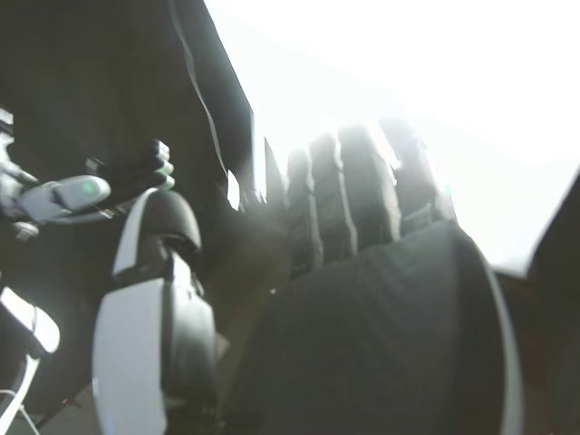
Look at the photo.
Depth reading at pixel column 173, row 129 (centimetres)? Leave out the unit.
=> 71.5
Pixel column 126, row 111 from pixel column 70, row 119, distance (centimetres)? Leave out the unit.
=> 10.4
How much distance separates the camera from pixel column 2, row 247 (centimetres)? Leave out the unit.
=> 66.0
Could you check if pixel column 169, row 62 is closer to the camera than 46 cm? Return a boolean.
=> False
What distance is pixel column 79, row 128 from the camera at (centimetres)? Leave out the unit.
=> 60.1
From this vantage point, how far off is pixel column 70, row 119 (centimetres)? Leave out the unit.
=> 59.0
I'd like the distance from the camera to pixel column 126, row 111. (in centimetres) Leave out the unit.
=> 63.6
